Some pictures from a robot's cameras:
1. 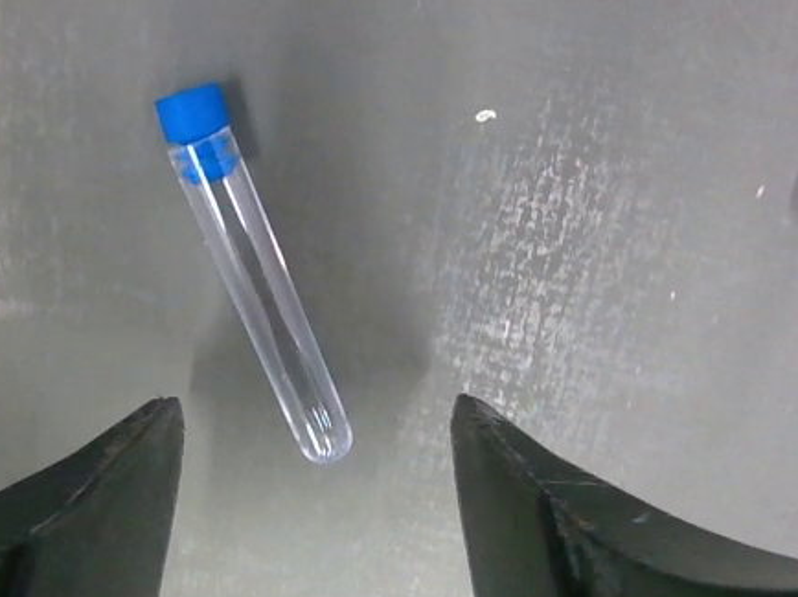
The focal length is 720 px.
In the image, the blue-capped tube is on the left.
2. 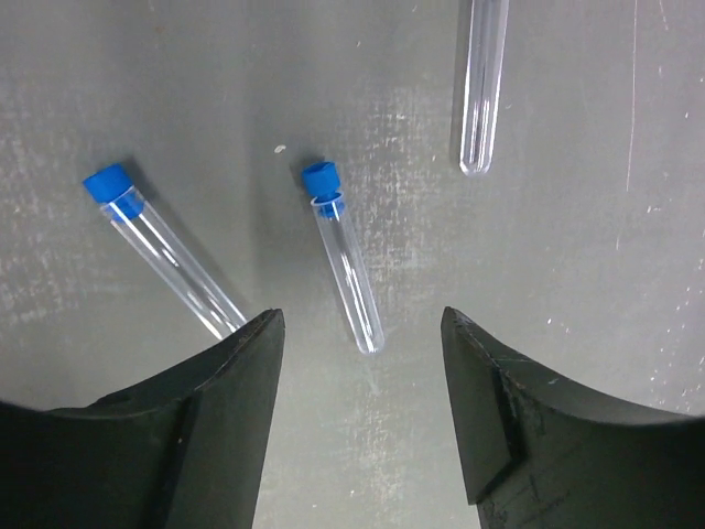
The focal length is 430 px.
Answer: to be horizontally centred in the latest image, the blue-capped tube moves right.
